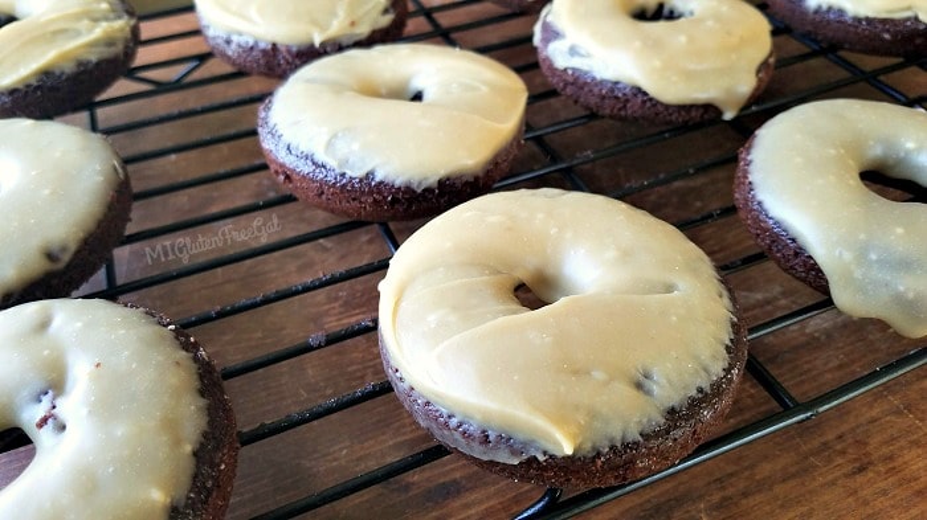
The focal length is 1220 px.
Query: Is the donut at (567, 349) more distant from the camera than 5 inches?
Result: Yes.
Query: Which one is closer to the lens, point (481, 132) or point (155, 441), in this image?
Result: Point (155, 441).
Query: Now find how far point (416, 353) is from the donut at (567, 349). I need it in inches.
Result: 1.3 inches.
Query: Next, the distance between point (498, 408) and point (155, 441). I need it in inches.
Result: 2.7 inches.
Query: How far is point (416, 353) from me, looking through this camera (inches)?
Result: 10.3 inches.
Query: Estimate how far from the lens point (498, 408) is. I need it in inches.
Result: 9.8 inches.
